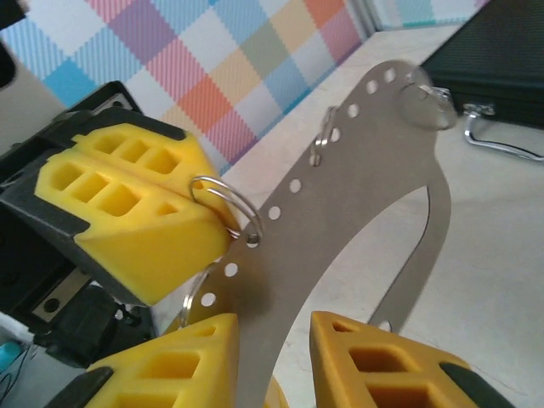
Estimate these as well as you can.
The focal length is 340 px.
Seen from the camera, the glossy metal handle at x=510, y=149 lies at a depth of 344 millimeters.
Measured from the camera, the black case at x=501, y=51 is 364 millimeters away.
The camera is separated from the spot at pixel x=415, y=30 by 643 millimeters.
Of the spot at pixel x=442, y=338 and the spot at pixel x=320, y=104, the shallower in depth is the spot at pixel x=442, y=338.
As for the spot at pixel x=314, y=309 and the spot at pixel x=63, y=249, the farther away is the spot at pixel x=314, y=309.
